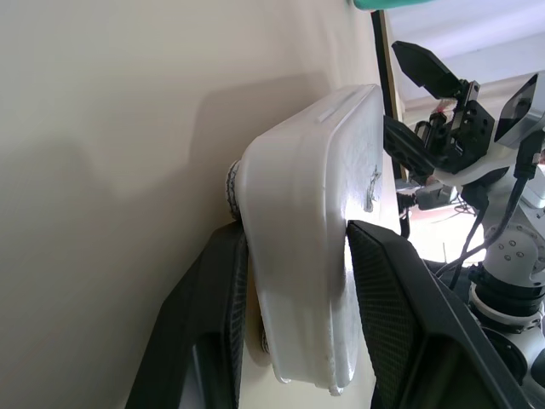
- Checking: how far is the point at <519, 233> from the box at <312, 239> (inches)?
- Looks like 11.7 in.
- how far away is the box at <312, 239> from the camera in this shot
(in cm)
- Approximately 8.3 cm.
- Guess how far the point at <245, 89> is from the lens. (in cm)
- Roughly 12.0 cm from the viewpoint.
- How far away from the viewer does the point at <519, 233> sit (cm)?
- The camera is 29.3 cm from the point at <519, 233>.
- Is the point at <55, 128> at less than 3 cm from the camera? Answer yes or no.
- No.
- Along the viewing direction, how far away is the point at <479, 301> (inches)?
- Close to 13.7 in.
